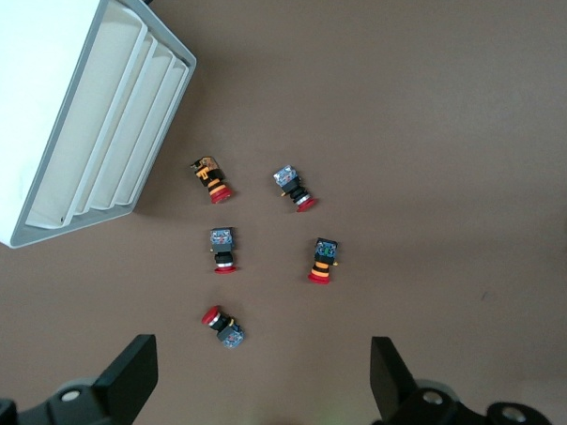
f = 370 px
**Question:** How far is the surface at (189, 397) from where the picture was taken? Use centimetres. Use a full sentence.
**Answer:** The distance between the lens and the surface at (189, 397) is 69.8 cm.

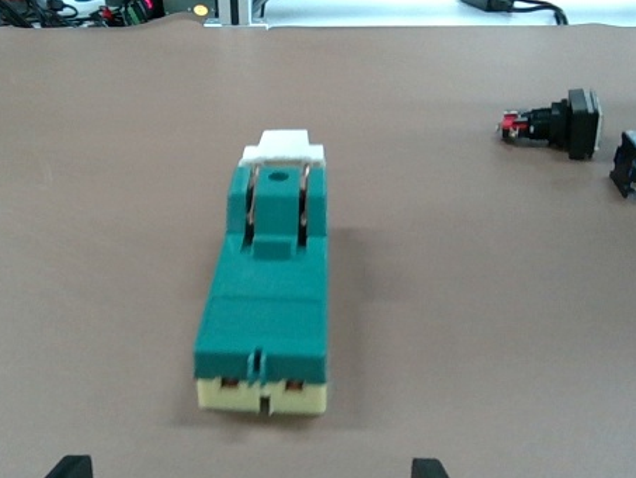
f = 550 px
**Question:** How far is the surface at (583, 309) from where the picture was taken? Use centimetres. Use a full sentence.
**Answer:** The distance between the lens and the surface at (583, 309) is 23.9 cm.

